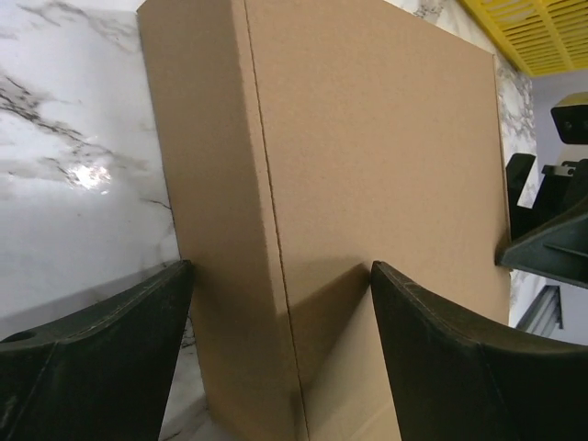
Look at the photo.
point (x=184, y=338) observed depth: 16cm
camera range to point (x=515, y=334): 8cm
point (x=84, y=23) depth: 13cm
